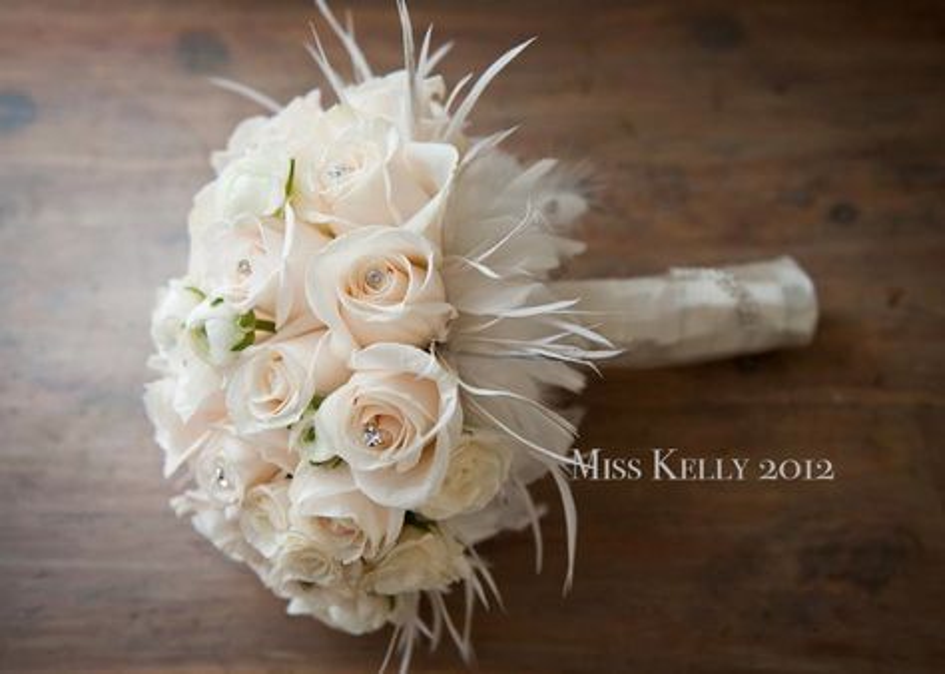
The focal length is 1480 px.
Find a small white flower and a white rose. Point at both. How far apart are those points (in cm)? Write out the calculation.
Small white flower: at (220, 332), depth ≈ 56.7 cm
White rose: at (371, 176), depth ≈ 57.5 cm
Offset in the image plane ≈ 8.4 cm
Depth offset = 57.5 − 56.7 = 0.8 cm
Straight-line distance = √(offset in the image plane² + depth offset²) = √(8.4² + 0.8²) = 8.4 cm
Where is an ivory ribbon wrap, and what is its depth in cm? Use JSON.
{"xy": [700, 312], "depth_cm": 74.1}
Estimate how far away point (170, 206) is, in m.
0.81
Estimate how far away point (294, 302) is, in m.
0.57
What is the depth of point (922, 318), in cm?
77.2
